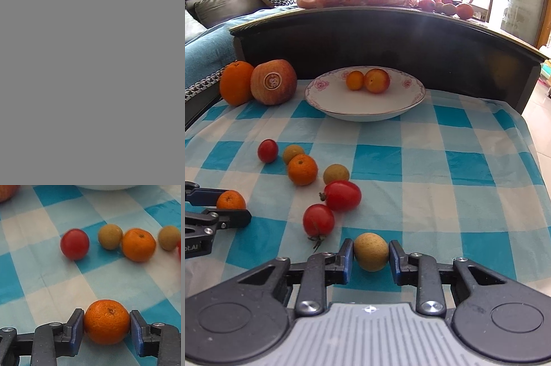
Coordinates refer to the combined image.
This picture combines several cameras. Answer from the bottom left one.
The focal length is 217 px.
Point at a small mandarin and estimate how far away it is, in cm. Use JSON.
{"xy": [106, 322], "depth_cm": 13.6}
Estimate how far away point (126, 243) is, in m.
0.200
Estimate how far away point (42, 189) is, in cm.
27.7
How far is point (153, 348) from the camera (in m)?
0.100
